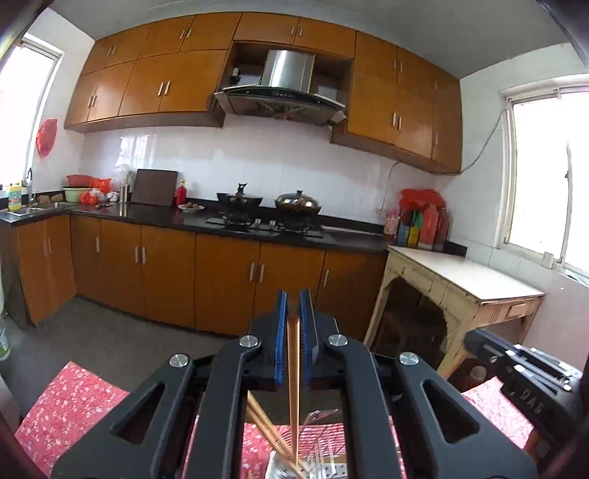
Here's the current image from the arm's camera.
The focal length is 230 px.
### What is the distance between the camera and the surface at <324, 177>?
1.75 m

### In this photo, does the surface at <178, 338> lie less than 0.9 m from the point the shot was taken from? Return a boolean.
false

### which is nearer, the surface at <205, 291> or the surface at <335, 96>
the surface at <205, 291>

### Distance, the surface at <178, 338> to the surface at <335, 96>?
2.17 m

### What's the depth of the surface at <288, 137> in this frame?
1.66 m

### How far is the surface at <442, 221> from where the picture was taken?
1.56 m

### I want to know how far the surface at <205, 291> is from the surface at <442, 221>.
1.83 m

